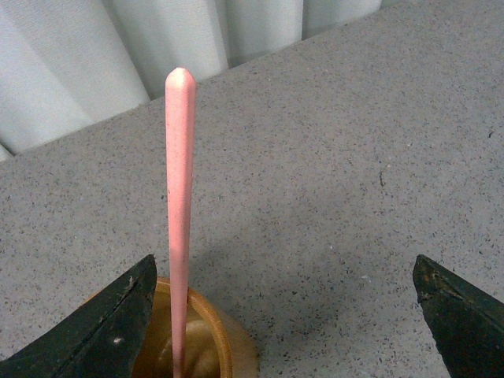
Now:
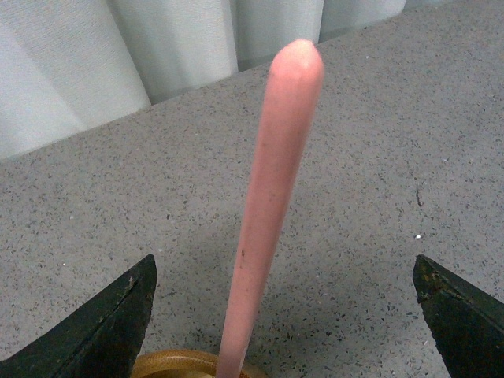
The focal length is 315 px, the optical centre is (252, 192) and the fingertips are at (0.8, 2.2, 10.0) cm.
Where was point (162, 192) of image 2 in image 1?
[158, 176]
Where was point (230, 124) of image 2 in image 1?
[218, 116]
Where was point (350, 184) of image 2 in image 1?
[321, 168]
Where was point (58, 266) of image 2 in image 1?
[71, 239]
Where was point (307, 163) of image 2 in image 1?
[284, 150]
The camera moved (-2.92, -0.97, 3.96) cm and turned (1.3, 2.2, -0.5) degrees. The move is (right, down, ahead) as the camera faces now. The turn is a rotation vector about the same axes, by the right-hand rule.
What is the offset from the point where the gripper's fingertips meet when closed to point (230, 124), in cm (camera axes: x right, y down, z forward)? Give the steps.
Match in image 1: (218, 116)
Lens distortion: small
Corrected for the turn = (218, 116) rotated by (-1.3, -2.2, 0.5) degrees = (207, 123)
Parallax in x = 207 - 230 = -23 px
Pixels from centre = 207 - 252 = -45 px
Depth = (focal length * move right - pixels from centre * move ahead) / parallax = (315 * (-2.92) - (-45) * 3.96) / (-23) = (-919.8 - (-178.2)) / (-23) = -741.6 / (-23) = 32.2 cm
Right of the camera = (x - centre x) * depth / focal length = (230 - 252) * 32.2 / 315 = -2.2 cm
Down from the camera = (y - centre y) * depth / focal length = (124 - 192) * 32.2 / 315 = -7.0 cm
Offset = (right, down, depth) - fingertips = (-2.2, -7.0, 32.2) - (0.8, 2.2, 10.0) = (-3.0, -9.2, 22.2) cm
Between the fingers? no
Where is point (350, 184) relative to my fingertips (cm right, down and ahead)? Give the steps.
Match in image 1: (321, 168)
Lens distortion: small
Corrected for the turn = (321, 168) rotated by (-1.3, -2.2, 0.5) degrees = (309, 176)
Parallax in x = 309 - 350 = -41 px
Pixels from centre = 309 - 252 = 57 px
Depth = (focal length * move right - pixels from centre * move ahead) / parallax = (315 * (-2.92) - 57 * 3.96) / (-41) = (-919.8 - 225.72) / (-41) = -1145.52 / (-41) = 27.9 cm
Right of the camera = (x - centre x) * depth / focal length = (350 - 252) * 27.9 / 315 = 8.7 cm
Down from the camera = (y - centre y) * depth / focal length = (184 - 192) * 27.9 / 315 = -0.7 cm
Offset = (right, down, depth) - fingertips = (8.7, -0.7, 27.9) - (0.8, 2.2, 10.0) = (7.9, -2.9, 17.9) cm
Between the fingers? no
